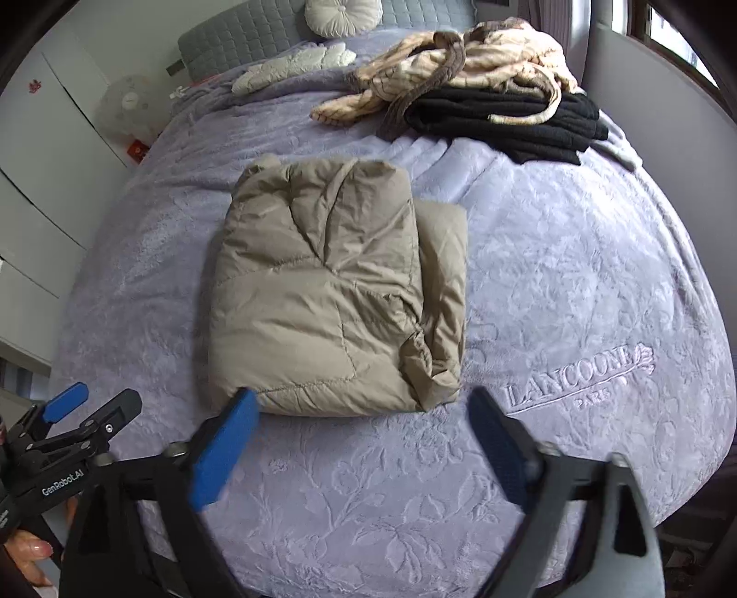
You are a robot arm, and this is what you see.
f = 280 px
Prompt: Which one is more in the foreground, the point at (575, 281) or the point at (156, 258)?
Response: the point at (575, 281)

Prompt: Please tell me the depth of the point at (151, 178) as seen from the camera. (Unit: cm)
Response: 66.1 cm

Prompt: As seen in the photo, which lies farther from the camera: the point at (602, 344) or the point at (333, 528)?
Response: the point at (602, 344)

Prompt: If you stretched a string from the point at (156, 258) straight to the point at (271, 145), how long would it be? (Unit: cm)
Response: 34.3 cm

